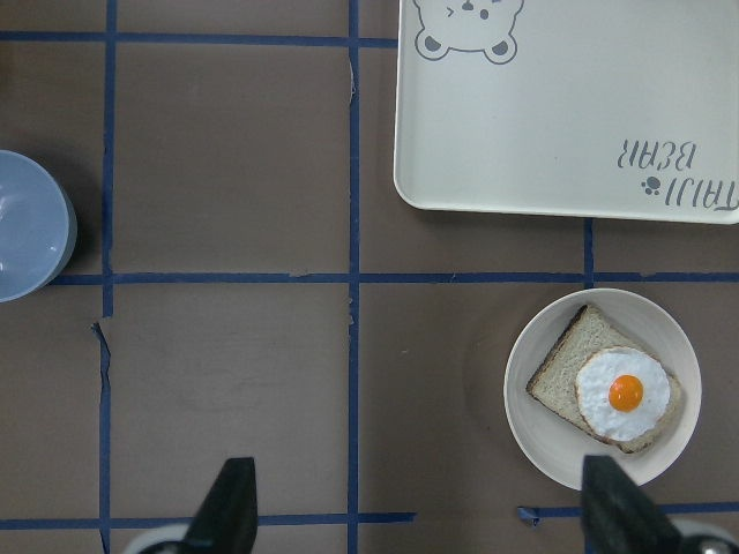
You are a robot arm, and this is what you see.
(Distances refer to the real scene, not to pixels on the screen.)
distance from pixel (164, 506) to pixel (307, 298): 0.24 metres
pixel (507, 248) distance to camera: 0.54 metres
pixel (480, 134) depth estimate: 0.54 metres
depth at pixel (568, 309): 0.53 metres
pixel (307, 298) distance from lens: 0.53 metres
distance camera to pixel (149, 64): 0.53 metres
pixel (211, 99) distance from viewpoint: 0.53 metres
